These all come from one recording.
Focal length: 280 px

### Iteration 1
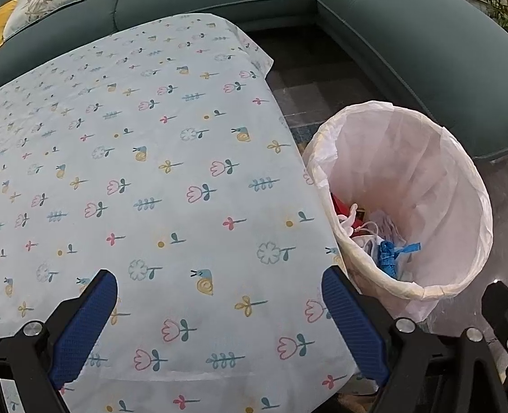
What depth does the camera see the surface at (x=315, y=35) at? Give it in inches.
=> approx. 42.2 in

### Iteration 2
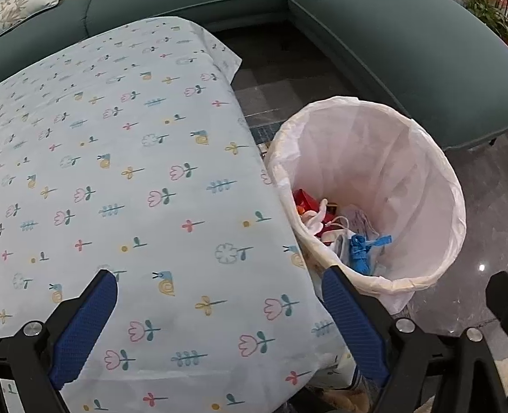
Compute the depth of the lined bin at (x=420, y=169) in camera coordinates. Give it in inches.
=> approx. 13.3 in
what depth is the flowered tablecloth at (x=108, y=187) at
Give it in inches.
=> approx. 8.9 in
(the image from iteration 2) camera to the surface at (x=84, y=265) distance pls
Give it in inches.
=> approx. 7.5 in
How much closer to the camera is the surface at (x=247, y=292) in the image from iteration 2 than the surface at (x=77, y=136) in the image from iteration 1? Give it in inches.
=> 3.0 in
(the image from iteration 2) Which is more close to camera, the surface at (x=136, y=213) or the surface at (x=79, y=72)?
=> the surface at (x=136, y=213)
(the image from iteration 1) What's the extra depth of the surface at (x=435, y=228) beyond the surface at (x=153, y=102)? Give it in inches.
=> approx. 2.8 in
